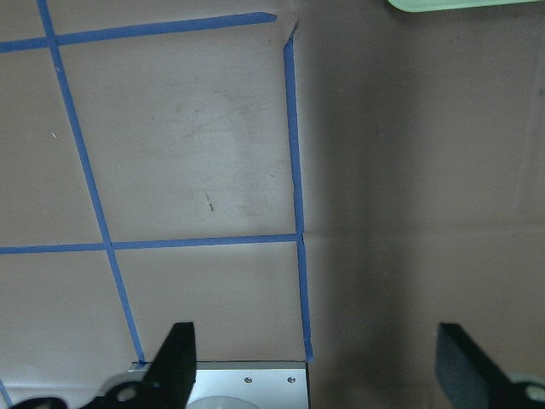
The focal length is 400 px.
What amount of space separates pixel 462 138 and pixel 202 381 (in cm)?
45.9

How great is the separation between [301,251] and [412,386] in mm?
263

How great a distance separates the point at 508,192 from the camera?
1.417 feet

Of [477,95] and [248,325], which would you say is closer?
[477,95]

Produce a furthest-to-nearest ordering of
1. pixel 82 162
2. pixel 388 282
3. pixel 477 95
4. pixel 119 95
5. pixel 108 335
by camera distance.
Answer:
pixel 108 335 → pixel 388 282 → pixel 82 162 → pixel 119 95 → pixel 477 95

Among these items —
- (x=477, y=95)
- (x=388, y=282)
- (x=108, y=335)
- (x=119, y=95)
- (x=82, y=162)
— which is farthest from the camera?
(x=108, y=335)

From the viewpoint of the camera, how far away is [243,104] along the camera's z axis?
1.364ft

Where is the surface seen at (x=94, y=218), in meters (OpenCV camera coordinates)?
(-0.226, 0.018, 0.486)

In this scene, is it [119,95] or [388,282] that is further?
[388,282]

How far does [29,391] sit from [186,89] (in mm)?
546

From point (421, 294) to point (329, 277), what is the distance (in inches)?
4.56

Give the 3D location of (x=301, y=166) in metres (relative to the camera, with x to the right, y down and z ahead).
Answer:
(0.025, -0.041, 0.439)

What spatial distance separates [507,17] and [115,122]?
40.3 centimetres

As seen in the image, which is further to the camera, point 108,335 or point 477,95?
point 108,335

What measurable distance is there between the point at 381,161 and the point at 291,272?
17.4 centimetres

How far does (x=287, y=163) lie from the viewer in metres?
0.439

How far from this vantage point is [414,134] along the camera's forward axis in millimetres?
415

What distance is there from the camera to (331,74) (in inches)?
15.67

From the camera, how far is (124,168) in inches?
17.91

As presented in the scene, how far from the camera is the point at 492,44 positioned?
1.231 feet

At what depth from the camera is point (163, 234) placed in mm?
488

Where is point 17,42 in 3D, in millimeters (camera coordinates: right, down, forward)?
(-268, -165, 406)

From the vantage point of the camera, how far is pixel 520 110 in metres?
0.397
